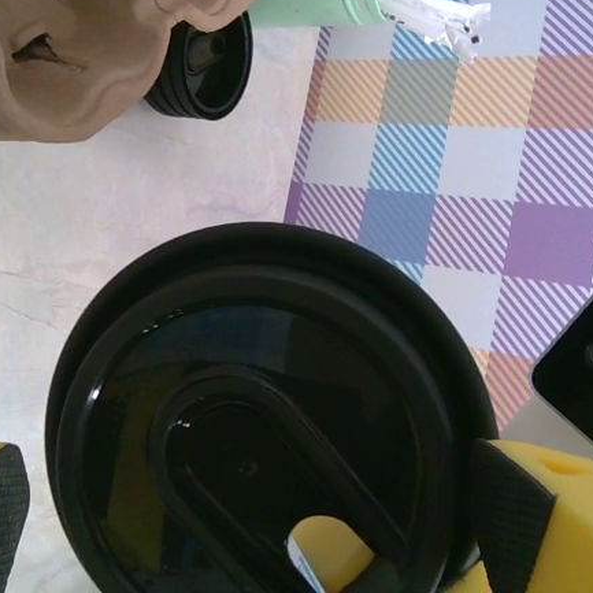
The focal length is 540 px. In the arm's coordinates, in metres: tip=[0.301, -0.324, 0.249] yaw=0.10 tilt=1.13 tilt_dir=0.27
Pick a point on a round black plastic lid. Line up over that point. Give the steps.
Round black plastic lid: pixel (263, 415)
Going straight down, the gripper lands at: (245, 469)
Error right in the image ~ 0.003 m
Error up in the image ~ 0.010 m
Image right, in the arm's axes = (cos(yaw), sin(yaw)) = (cos(0.10), sin(0.10)) = (0.995, 0.100)
Image up, in the arm's axes = (-sin(yaw), cos(yaw)) = (-0.100, 0.995)
Move = error right * image right + error up * image up = 0.003 * (0.995, 0.100) + 0.010 * (-0.100, 0.995) = (0.002, 0.010) m
Target = tip + move = (0.301, -0.324) + (0.002, 0.010) = (0.303, -0.314) m
Distance to move = sqrt(0.002**2 + 0.010**2) = 0.010 m
Lined up already (within 0.02 m)? 0.010 < 0.02, so yes
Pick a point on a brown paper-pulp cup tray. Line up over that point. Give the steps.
Brown paper-pulp cup tray: pixel (44, 32)
Going straight down, the gripper lands at: (245, 469)
Error right in the image ~ 0.123 m, after correcting for the viewing angle (in raw pixels, the point is left of the landing spot)
Error up in the image ~ 0.091 m
Image right, in the arm's axes = (cos(yaw), sin(yaw)) = (cos(0.10), sin(0.10)) = (0.995, 0.100)
Image up, in the arm's axes = (-sin(yaw), cos(yaw)) = (-0.100, 0.995)
Move = error right * image right + error up * image up = 0.123 * (0.995, 0.100) + 0.091 * (-0.100, 0.995) = (0.113, 0.103) m
Target = tip + move = (0.301, -0.324) + (0.113, 0.103) = (0.414, -0.221) m
Distance to move = sqrt(0.113**2 + 0.103**2) = 0.153 m
Lined up already (within 0.02 m)? 0.153 >= 0.02, so no
